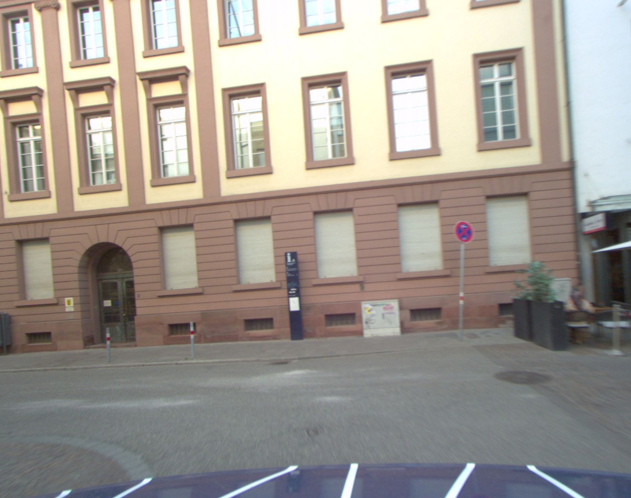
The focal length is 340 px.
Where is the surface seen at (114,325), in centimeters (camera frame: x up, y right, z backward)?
(-310, -785, -1444)

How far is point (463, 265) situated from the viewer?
33.3 feet

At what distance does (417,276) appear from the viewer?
35.0 ft

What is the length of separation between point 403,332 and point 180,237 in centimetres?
816

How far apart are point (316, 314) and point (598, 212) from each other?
357 inches

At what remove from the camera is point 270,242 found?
11843mm

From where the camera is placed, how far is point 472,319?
9.88 metres

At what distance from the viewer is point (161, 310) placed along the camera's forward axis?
12.2m

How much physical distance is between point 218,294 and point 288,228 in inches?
127

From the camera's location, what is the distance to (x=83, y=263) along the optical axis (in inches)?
522

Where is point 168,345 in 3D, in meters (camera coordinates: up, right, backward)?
(-3.31, -4.86, -11.97)

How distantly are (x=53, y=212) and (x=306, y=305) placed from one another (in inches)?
377

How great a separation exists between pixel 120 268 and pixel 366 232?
10.6 meters

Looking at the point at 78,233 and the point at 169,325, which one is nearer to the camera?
the point at 169,325

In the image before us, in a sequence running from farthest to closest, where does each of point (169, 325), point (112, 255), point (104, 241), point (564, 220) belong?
point (112, 255) → point (104, 241) → point (169, 325) → point (564, 220)

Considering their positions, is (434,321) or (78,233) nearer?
(434,321)

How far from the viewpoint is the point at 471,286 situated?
1006 cm

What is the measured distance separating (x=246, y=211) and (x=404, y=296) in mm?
5816

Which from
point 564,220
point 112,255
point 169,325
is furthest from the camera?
point 112,255

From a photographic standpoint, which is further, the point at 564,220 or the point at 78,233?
the point at 78,233

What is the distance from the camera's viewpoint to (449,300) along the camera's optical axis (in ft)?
33.2

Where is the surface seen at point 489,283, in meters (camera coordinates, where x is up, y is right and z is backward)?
(-1.05, 5.36, -9.93)

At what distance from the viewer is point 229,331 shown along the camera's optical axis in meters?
11.5
